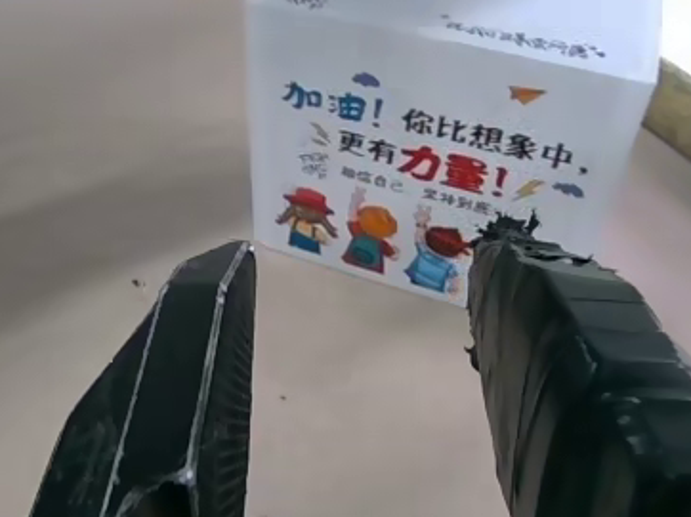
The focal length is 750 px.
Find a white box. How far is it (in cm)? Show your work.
Position in the image: (451, 75)
Endpoints: (249, 77), (632, 141)
Size in pixels = √((632 − 249)² + (141 − 77)²) = 388 px
True size ≈ 16.2 cm
Distance = focal length × true size / size in pixels = 750 × 16.2 / 388 = 31.3 cm
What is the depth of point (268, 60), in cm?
33.1
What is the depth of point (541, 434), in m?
0.071
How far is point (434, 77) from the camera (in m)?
0.300
